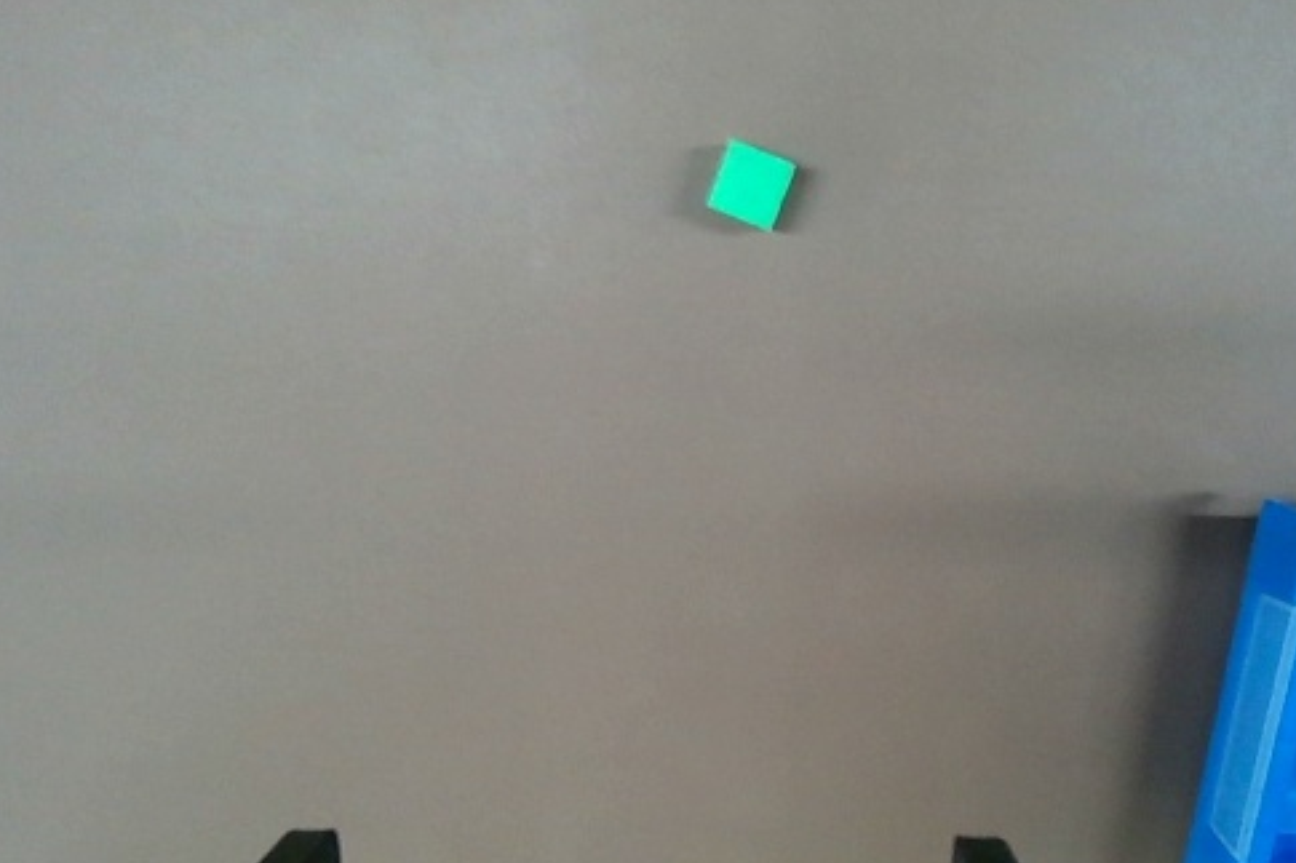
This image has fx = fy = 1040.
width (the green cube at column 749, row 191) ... 3.6 centimeters
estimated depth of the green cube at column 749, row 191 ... 53.6 centimeters
